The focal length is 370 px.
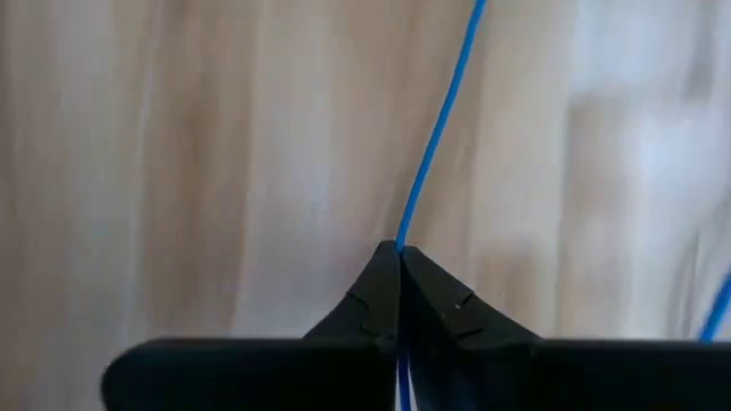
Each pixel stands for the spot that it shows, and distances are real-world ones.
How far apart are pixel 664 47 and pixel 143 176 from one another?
19.2 cm

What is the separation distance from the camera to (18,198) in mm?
80

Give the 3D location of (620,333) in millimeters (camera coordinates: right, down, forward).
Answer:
(107, 54, 153)

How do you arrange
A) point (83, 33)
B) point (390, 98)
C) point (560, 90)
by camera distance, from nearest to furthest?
point (83, 33) → point (390, 98) → point (560, 90)

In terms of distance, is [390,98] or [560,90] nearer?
[390,98]

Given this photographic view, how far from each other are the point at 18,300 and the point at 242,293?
0.05 meters

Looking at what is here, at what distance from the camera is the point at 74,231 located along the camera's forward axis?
3.32 inches

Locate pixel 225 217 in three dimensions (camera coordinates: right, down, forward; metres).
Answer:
(-0.036, 0.003, 0.095)

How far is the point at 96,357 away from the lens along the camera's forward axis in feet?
0.29

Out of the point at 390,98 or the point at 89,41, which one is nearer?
the point at 89,41

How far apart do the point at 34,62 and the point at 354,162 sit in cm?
7.6

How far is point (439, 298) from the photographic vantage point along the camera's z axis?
7.2 cm

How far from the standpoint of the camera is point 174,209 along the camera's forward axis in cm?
9.1

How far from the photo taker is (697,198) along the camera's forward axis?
0.534ft

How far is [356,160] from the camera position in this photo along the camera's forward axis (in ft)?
0.35

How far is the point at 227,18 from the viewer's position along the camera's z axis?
9.1 centimetres

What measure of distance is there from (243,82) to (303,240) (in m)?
0.04
